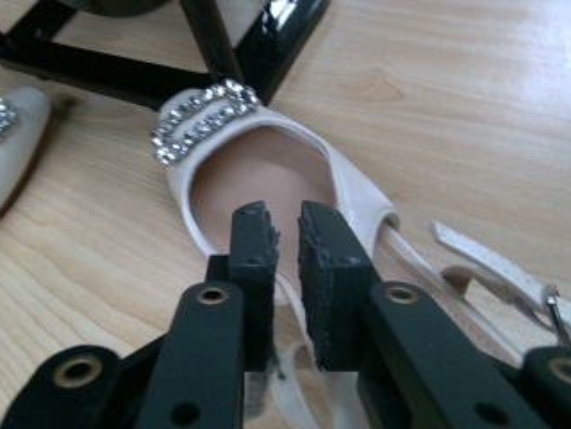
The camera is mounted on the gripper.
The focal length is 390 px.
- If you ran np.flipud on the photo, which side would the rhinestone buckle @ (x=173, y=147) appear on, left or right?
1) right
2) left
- 2)
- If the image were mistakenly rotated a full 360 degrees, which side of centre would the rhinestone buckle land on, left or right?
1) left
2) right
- 1)
